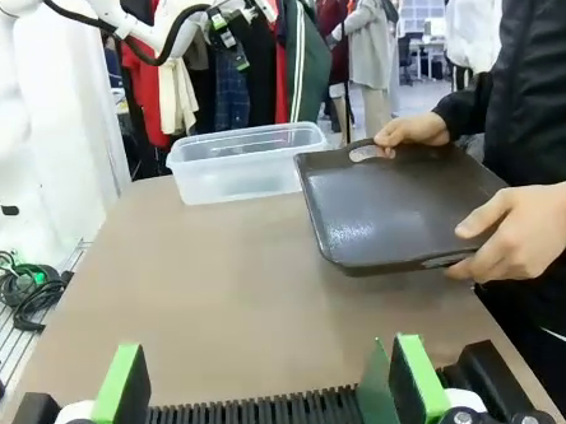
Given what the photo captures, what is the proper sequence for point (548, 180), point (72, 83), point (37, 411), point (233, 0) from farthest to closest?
1. point (72, 83)
2. point (233, 0)
3. point (548, 180)
4. point (37, 411)

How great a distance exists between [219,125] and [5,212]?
1308 millimetres

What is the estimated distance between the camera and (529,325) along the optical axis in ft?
1.888

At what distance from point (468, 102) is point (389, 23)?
9.199 feet

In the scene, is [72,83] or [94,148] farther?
[94,148]

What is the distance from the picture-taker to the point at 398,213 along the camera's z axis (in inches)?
24.33

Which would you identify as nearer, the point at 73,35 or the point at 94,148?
the point at 73,35

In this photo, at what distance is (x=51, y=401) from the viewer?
0.399 m

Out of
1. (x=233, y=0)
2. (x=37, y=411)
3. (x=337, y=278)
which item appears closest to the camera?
(x=37, y=411)

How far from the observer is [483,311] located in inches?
21.04

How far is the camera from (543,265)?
1.361 feet

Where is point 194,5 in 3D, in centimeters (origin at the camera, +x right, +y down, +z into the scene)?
(-18.3, -43.7, 89.4)

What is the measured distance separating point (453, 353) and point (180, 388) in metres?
0.304

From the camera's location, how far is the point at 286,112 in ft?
6.633

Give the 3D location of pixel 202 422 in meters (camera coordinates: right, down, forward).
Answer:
(-0.075, 0.197, 0.396)

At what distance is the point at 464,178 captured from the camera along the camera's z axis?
676 millimetres

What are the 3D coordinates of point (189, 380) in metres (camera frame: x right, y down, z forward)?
(-0.103, 0.187, 0.480)

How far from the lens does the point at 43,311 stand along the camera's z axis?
882 mm

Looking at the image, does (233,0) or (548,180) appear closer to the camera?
(548,180)

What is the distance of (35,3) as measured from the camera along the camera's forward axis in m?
0.814

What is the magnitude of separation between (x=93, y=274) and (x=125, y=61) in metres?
1.759

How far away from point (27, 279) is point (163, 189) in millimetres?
388

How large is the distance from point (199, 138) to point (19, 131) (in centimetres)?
42.2
